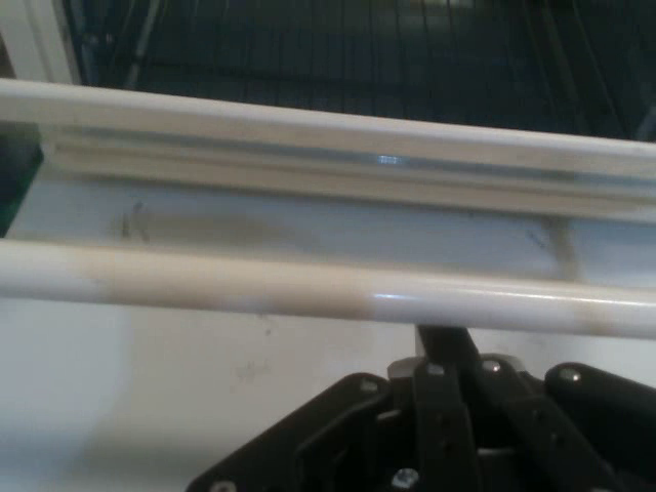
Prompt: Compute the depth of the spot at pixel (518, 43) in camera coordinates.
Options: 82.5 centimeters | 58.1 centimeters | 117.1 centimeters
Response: 58.1 centimeters

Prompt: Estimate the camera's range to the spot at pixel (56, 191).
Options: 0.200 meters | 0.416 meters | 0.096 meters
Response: 0.416 meters

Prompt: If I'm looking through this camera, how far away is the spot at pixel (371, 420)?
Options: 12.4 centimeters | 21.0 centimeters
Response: 12.4 centimeters

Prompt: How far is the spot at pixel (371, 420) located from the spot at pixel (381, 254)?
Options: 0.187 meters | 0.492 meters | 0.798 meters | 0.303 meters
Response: 0.303 meters

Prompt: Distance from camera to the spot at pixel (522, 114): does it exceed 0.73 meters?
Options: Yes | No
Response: No

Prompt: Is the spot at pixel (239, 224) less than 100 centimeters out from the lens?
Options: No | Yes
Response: Yes

